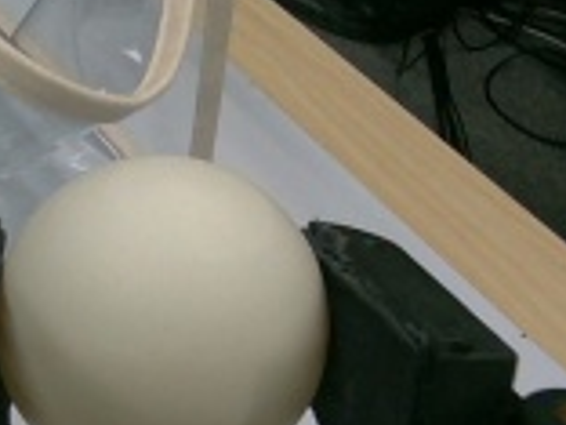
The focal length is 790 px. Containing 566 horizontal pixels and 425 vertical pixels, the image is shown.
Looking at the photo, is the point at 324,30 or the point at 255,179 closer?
the point at 255,179

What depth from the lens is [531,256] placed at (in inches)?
18.37

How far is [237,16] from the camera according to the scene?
55.0 cm

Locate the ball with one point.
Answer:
[157, 325]

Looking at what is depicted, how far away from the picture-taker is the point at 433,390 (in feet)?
0.252

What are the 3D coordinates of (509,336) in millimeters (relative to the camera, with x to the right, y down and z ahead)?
(100, 57, 394)

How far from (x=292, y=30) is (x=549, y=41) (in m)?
1.409

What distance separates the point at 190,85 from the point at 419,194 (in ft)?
0.469

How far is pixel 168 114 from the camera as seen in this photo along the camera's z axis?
0.430 metres

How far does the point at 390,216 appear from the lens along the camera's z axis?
428 millimetres

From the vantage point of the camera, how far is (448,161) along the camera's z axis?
19.80 inches

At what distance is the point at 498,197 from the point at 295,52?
15.6 cm

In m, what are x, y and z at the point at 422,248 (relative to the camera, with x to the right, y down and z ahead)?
(0.066, 0.018, 0.417)

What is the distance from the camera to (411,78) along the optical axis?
1.652m

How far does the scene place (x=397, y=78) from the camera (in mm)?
1639

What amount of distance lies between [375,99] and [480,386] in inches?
18.11
